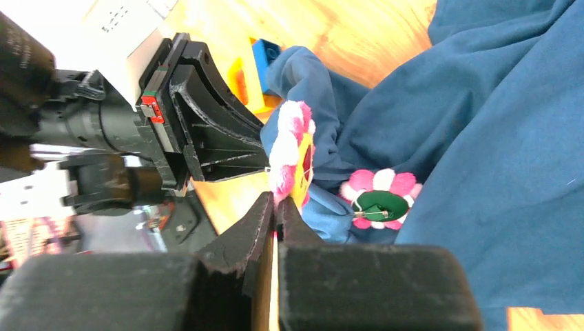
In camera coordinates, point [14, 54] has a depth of 15.1 centimetres.
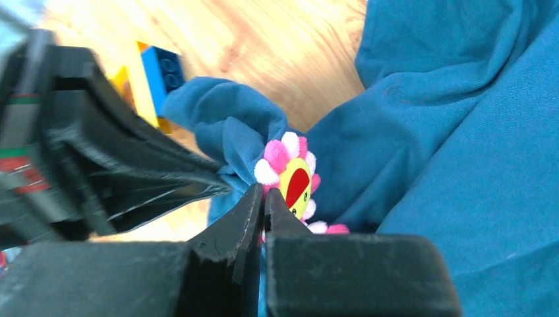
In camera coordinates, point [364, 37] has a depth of 22.1 centimetres.
